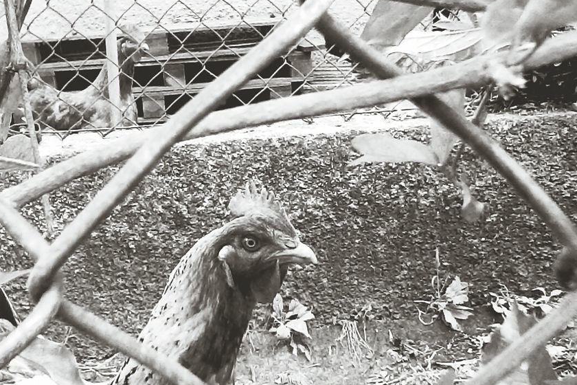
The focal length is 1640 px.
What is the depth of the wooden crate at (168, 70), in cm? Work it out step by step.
Edges: (28, 88), (310, 59)
Real span: about 23.5 cm
Span in pixels = sqrt((310 - 28)^2 + (88 - 59)^2) = 283 px
Distance = focal length * real span / span in pixels = 1640 * 23.5 / 283 = 136.2 cm
